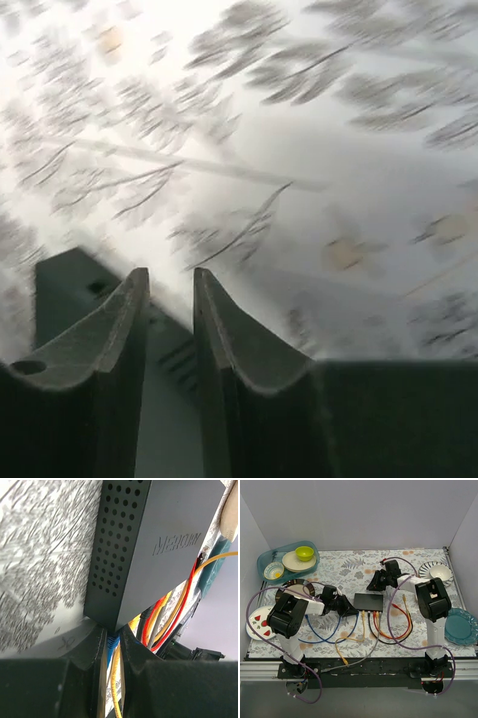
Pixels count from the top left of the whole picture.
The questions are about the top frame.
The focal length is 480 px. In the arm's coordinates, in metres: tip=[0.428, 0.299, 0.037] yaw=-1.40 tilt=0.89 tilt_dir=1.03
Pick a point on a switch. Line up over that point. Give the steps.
Switch: pixel (63, 287)
Where the gripper would land: (210, 260)
Gap right in the image ≈ -0.058 m
Gap up in the image ≈ -0.024 m
Image right, in the arm's axes = (cos(yaw), sin(yaw)) = (cos(-1.40), sin(-1.40)) = (0.170, -0.985)
Image up, in the arm's axes = (-sin(yaw), cos(yaw)) = (0.985, 0.170)
Move = gap right × image right + gap up × image up = -0.058 × (0.170, -0.985) + (-0.024) × (0.985, 0.170) = (-0.034, 0.053) m
New position = tip + move = (0.428, 0.299) + (-0.034, 0.053) = (0.394, 0.352) m
Length of the move = √((-0.034)² + 0.053²) = 0.063 m
Lined up to begin with (within 0.02 m)? 0.063 ≥ 0.02, so no
